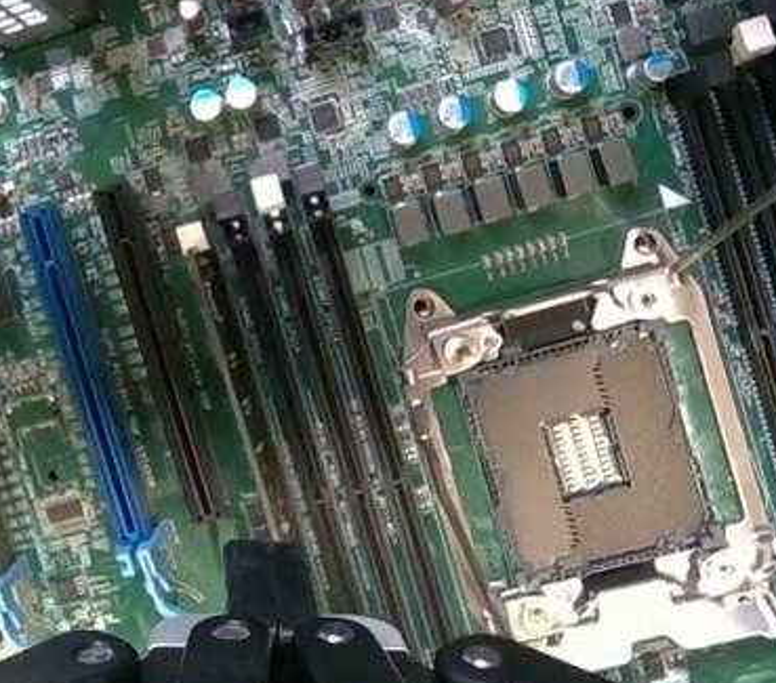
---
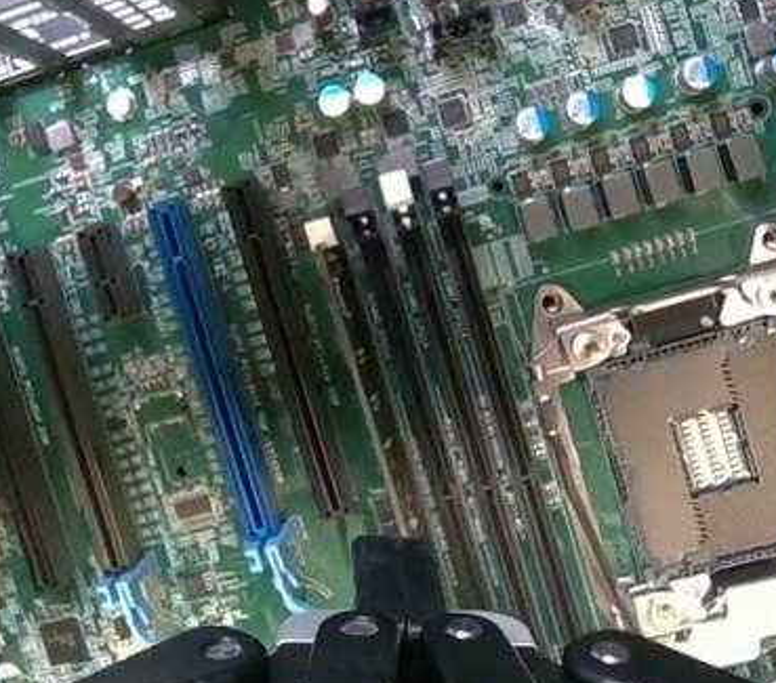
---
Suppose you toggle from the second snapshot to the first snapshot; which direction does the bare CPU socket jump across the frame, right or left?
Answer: Left
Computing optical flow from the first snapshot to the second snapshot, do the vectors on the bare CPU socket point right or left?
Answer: Right
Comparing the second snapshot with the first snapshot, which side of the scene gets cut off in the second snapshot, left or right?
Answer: Right
